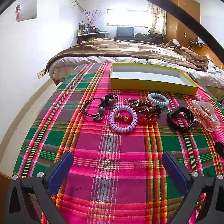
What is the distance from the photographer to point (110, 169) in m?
0.13

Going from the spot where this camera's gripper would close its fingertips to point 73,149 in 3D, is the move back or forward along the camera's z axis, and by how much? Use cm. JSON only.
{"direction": "forward", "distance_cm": 2.7}

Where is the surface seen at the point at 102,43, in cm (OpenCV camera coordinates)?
(-11.9, -82.8, 107.5)

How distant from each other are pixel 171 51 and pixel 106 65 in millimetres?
1459

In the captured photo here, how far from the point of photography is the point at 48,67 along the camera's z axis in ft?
2.43

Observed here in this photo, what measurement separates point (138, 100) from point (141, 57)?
26.64 inches

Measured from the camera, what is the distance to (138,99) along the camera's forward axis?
0.23 metres

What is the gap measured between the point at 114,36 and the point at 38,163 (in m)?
2.99

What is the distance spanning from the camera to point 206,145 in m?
0.14

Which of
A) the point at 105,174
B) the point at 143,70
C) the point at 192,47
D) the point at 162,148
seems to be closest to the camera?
the point at 105,174

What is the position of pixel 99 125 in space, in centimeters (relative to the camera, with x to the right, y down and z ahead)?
(-2.4, 2.4, 19.1)

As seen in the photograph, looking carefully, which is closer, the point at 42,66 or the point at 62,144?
the point at 62,144

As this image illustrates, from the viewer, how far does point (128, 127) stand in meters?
0.17

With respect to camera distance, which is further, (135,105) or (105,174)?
(135,105)

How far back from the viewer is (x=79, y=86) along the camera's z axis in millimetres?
306

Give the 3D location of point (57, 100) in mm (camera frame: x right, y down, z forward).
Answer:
(-147, -33, 256)

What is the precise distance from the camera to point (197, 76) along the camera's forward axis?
2.070 feet

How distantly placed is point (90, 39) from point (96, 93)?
2.63 metres

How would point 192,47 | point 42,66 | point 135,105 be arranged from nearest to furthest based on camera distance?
1. point 135,105
2. point 42,66
3. point 192,47

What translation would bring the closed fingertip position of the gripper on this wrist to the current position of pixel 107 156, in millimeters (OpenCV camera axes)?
(-15, 20, 18)

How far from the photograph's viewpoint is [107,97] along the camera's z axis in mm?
225

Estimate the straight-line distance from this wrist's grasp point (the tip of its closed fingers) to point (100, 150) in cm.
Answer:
3.8

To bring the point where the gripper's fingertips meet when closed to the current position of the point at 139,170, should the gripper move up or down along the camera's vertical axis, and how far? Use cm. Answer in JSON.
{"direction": "down", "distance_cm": 3.5}

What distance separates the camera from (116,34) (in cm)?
221.8

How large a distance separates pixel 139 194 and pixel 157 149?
0.08 m

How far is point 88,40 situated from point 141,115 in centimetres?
275.9

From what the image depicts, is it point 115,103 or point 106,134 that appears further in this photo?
point 115,103
